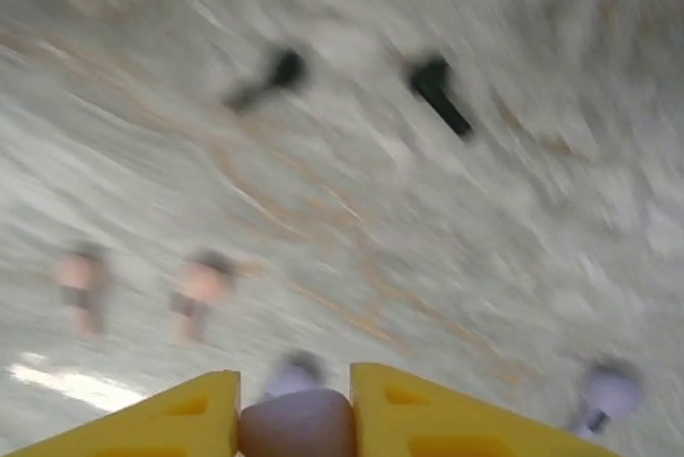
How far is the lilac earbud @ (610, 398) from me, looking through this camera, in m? Looks like 0.213 m.
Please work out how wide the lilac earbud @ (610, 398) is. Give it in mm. 17 mm
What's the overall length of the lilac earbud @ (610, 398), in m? 0.023 m, roughly.
